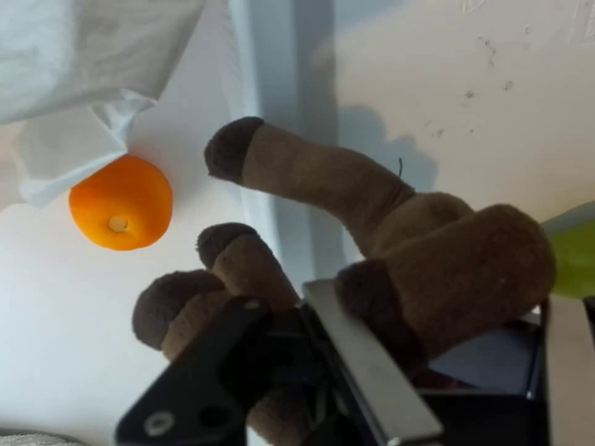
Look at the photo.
(1) Need to know how much deeper the spot at (225, 189) is than the spot at (553, 372).
A. 64.2 cm
B. 43.7 cm
C. 29.7 cm
Solution: C
(2) What is the depth value of the spot at (146, 223)?
A. 23.5 cm
B. 51.3 cm
C. 34.7 cm
D. 15.9 cm
Solution: C
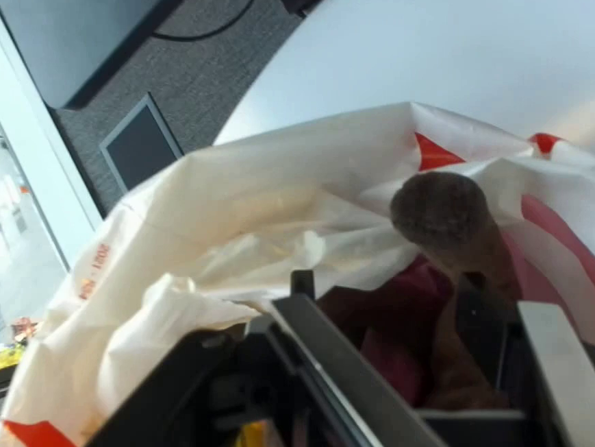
(3) Need to know how much deeper the spot at (387, 75) is than the spot at (126, 429).
A. 38.3 cm
B. 20.7 cm
Solution: B
(4) What is the depth value of the spot at (112, 308)?
A. 24.0 cm
B. 13.7 cm
Solution: A
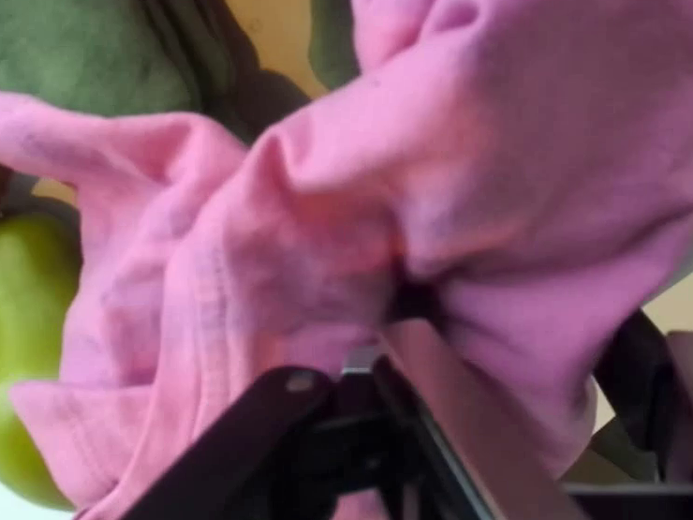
(5) What is the depth value of the spot at (600, 219)?
A. 7.4 cm
B. 4.3 cm
C. 12.7 cm
Solution: C
